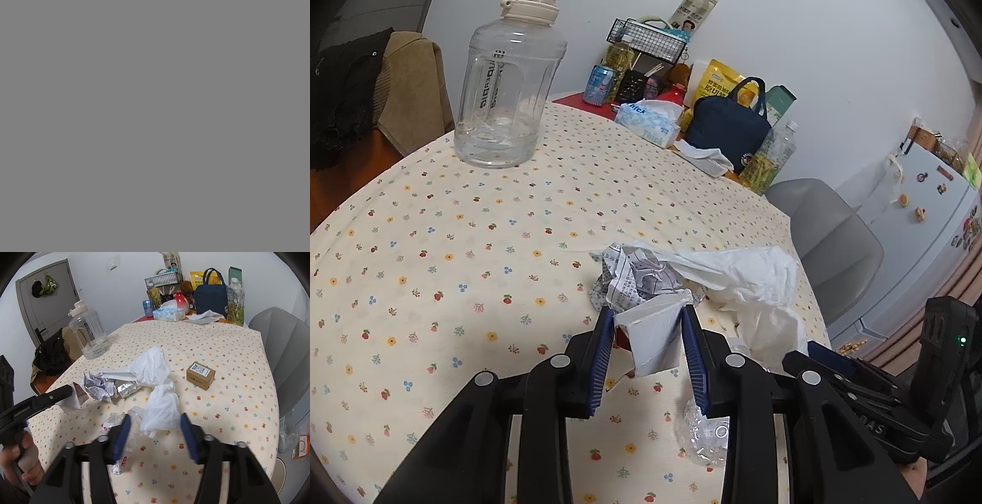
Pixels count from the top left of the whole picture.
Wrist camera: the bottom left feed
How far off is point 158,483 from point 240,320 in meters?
0.613

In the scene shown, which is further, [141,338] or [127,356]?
[141,338]

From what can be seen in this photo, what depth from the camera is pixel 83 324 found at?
30.7 cm

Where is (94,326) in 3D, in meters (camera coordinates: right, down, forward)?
(-0.210, -0.202, 0.335)

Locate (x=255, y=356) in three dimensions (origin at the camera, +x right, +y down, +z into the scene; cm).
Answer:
(27.6, -7.7, 23.3)

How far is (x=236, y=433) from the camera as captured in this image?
5.28 inches

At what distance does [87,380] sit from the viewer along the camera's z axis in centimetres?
19.8

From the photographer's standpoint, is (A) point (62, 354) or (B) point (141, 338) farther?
(A) point (62, 354)

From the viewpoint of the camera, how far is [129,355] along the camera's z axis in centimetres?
34.3

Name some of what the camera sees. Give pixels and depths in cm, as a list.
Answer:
- tissue [161, 407]: 12.1 cm

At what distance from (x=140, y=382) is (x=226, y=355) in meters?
0.232

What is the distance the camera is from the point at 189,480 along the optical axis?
0.356 ft

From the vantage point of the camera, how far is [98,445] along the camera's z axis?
0.067 m

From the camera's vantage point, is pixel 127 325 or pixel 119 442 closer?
pixel 119 442

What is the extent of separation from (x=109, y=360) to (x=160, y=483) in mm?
346

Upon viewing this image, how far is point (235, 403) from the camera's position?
168 mm

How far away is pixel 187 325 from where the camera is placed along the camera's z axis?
1.403 feet

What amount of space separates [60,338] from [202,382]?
0.775 metres
